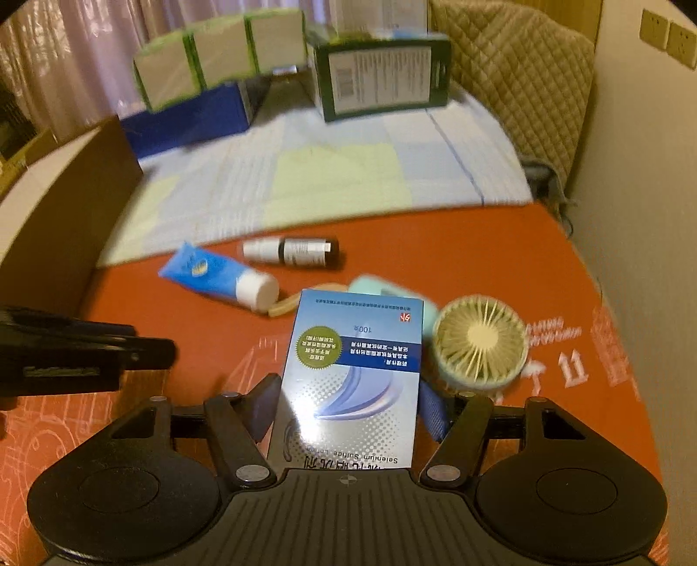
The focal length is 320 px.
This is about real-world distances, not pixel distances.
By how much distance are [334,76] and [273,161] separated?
0.149 metres

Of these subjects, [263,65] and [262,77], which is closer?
[263,65]

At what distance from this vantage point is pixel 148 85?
30.7 cm

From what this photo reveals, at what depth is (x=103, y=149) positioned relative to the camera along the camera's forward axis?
301 millimetres

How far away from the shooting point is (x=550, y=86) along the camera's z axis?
501 mm

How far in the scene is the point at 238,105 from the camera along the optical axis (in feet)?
1.300

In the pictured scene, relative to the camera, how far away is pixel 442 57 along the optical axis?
1.203 ft

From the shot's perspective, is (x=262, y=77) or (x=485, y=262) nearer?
(x=485, y=262)

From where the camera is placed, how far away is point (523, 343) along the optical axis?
186 millimetres

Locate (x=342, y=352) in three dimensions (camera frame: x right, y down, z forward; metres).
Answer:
(-0.002, 0.021, 0.134)

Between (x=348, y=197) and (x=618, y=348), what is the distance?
298 mm

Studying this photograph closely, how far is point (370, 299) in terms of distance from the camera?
0.146 m

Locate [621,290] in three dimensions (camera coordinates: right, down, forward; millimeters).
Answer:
(692, -29, 611)

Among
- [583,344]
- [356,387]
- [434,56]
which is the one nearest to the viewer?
[356,387]

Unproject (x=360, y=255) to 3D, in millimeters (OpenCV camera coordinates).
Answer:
(11, -40, 281)

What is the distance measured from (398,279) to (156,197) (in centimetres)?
33.7

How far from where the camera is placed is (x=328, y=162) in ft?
1.195

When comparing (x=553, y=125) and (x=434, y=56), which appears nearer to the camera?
(x=434, y=56)

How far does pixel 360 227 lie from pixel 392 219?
33 mm

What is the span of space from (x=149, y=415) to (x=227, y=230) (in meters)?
0.265

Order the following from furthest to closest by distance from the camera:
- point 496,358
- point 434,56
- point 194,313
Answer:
point 434,56 → point 194,313 → point 496,358

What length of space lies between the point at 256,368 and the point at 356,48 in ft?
1.340

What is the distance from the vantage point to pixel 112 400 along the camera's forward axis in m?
0.214
